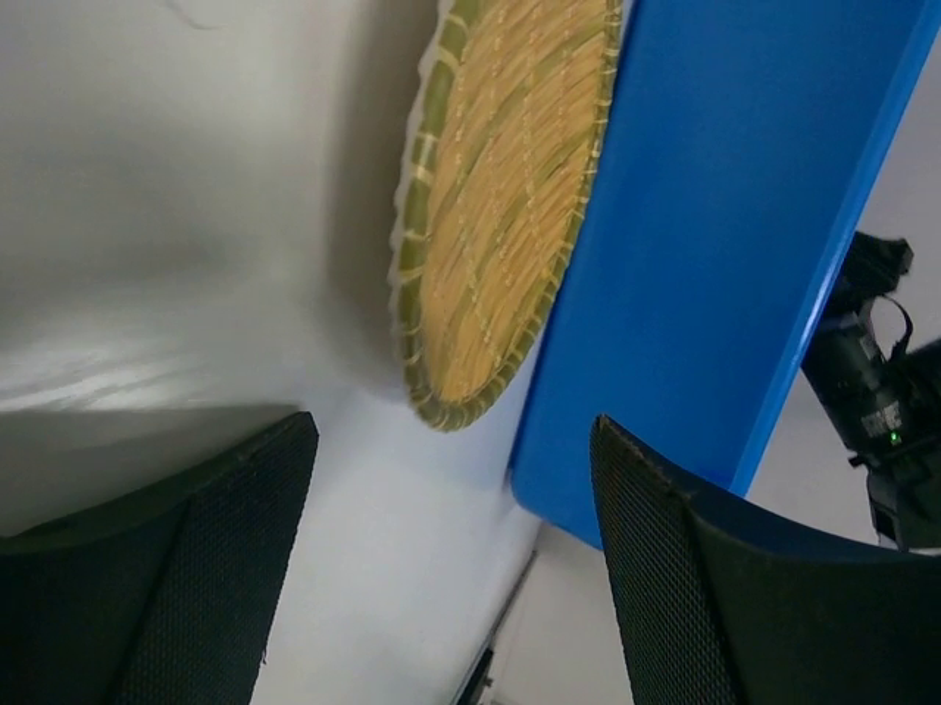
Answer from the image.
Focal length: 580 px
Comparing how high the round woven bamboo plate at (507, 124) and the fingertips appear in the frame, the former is higher.
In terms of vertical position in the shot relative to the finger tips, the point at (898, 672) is further down.
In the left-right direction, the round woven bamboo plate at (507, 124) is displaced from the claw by 17 mm to the right.
